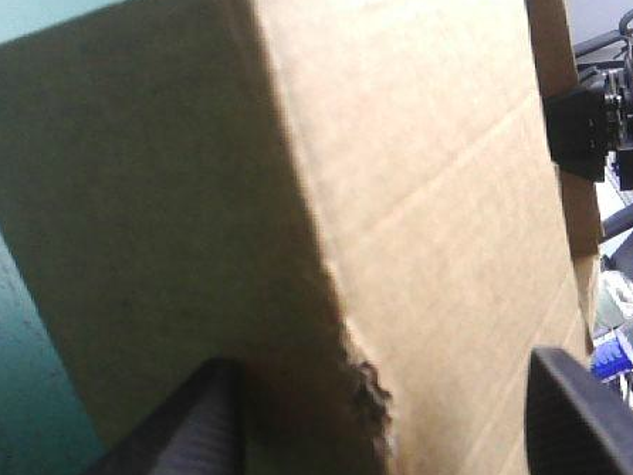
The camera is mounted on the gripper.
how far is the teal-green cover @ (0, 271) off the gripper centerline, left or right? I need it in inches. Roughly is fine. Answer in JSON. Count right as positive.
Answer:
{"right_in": -7}
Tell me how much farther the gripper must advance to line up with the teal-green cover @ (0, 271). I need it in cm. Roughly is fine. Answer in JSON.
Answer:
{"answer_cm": 22}
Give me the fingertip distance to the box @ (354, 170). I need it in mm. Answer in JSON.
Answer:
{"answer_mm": 41}
